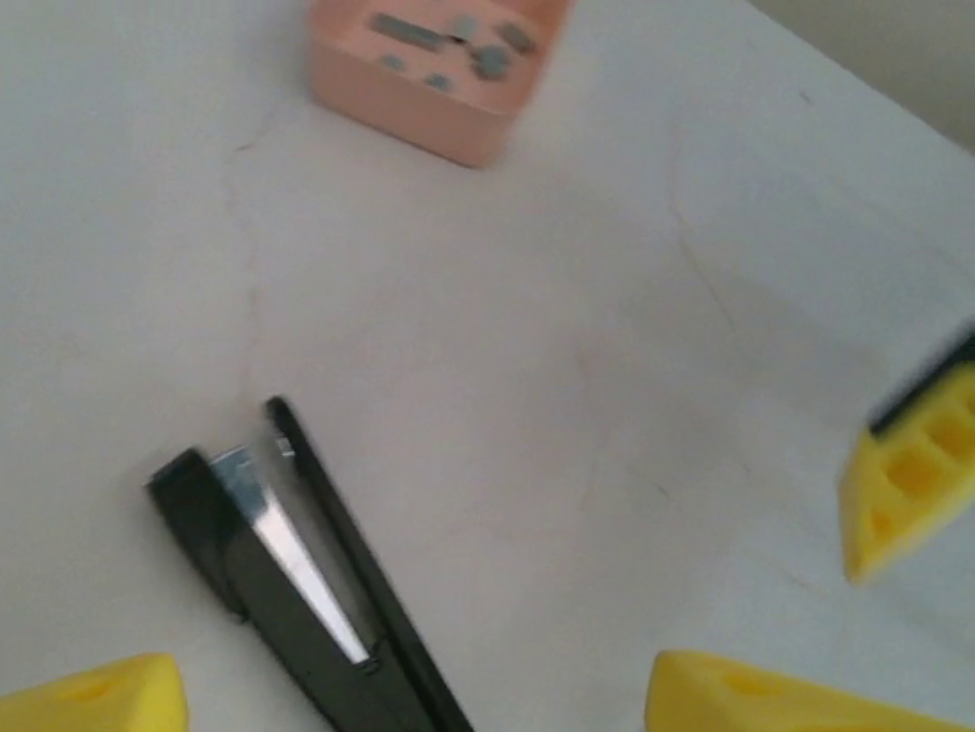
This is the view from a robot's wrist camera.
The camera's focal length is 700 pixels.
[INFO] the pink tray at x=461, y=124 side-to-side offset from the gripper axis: Right: 2.7 centimeters.
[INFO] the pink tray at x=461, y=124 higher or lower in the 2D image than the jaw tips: Higher.
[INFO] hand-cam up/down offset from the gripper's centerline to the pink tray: Up: 5.6 centimeters.
